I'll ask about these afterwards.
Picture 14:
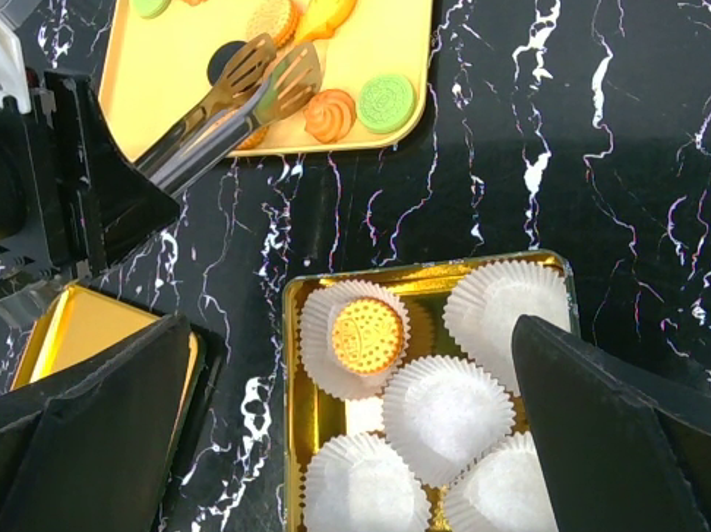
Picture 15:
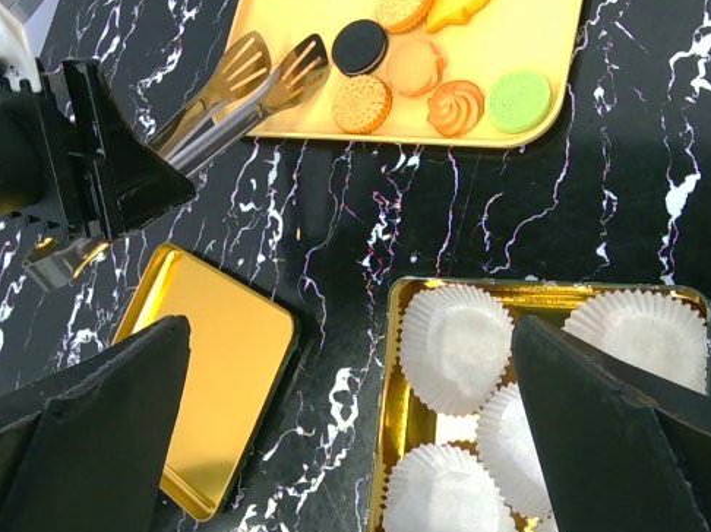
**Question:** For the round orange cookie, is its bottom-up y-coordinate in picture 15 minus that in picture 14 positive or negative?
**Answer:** positive

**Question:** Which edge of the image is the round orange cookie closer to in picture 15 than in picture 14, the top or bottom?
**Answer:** top

